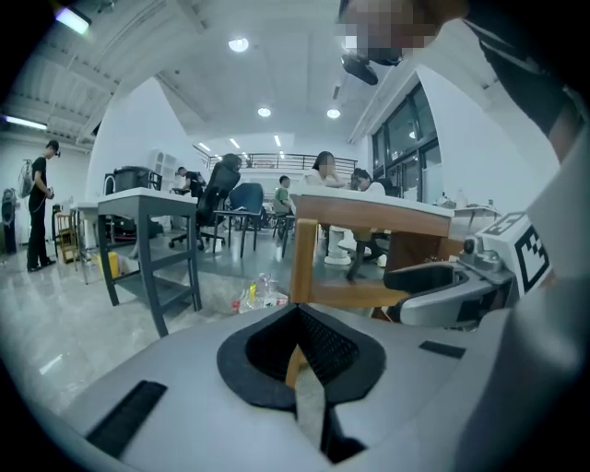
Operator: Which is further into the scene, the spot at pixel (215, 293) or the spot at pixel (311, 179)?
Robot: Probably the spot at pixel (311, 179).
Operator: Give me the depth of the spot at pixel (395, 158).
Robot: About 3.48 m from the camera.
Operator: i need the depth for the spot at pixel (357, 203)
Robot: Approximately 0.37 m.
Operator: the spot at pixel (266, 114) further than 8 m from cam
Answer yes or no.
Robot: no
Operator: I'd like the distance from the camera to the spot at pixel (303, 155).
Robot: It's about 5.84 m away.
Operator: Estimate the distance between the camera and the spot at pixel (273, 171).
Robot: Approximately 5.88 m.
